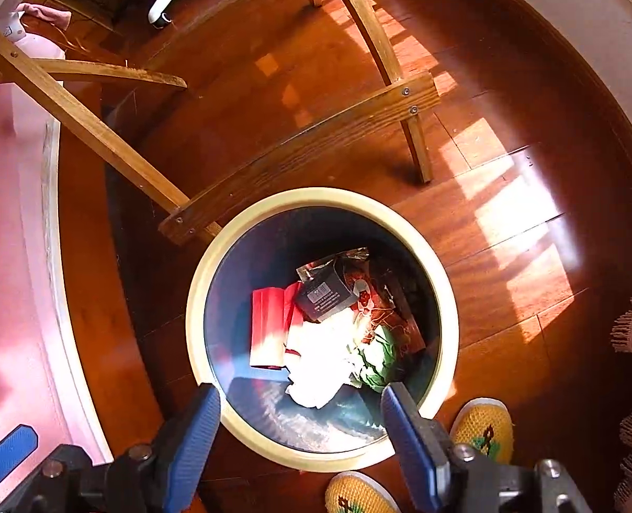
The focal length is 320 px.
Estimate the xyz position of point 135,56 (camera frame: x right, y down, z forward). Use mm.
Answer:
(-583, -710, 800)

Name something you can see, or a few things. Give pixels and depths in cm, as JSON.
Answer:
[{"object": "barcode", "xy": [319, 292], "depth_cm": 34.6}, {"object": "red folded carton", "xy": [268, 328], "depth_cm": 34.5}, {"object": "crossbar", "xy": [300, 145], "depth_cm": 37.4}]

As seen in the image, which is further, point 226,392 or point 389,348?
point 389,348

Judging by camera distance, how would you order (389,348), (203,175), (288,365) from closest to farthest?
(389,348)
(288,365)
(203,175)

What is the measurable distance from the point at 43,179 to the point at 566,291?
839 millimetres

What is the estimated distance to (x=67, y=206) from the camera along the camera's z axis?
40.7cm

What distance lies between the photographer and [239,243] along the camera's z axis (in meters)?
0.292

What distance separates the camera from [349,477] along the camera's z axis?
427 mm

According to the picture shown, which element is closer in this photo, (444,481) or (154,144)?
(444,481)

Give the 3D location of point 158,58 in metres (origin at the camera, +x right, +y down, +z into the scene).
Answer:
(-0.458, -0.627, 0.751)

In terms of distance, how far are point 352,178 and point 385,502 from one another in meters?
0.536

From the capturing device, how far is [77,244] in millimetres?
402

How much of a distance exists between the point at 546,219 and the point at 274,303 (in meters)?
0.427

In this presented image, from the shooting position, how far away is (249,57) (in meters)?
0.629

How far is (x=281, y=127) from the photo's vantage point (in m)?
0.576

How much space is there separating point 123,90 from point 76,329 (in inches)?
32.52

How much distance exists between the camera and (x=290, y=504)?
0.479 m

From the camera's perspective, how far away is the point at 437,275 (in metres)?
0.220
